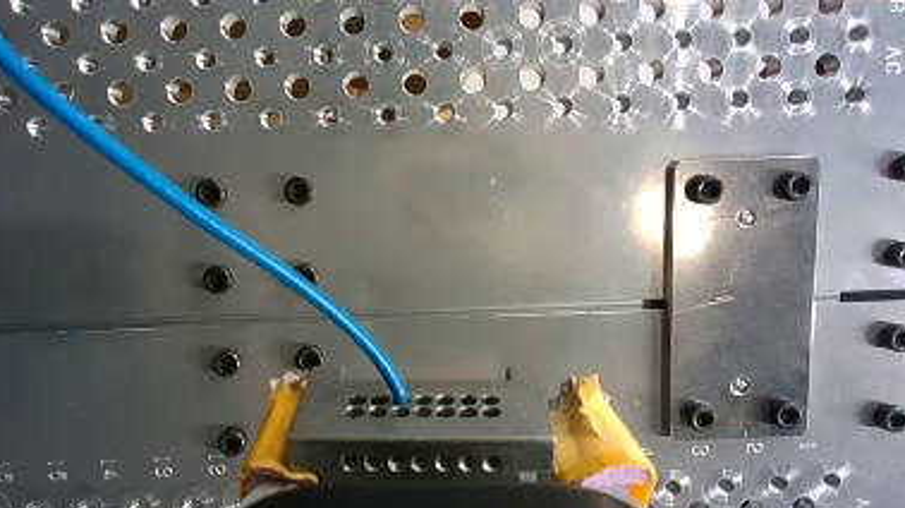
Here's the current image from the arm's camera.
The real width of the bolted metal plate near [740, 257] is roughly 0.050 m.
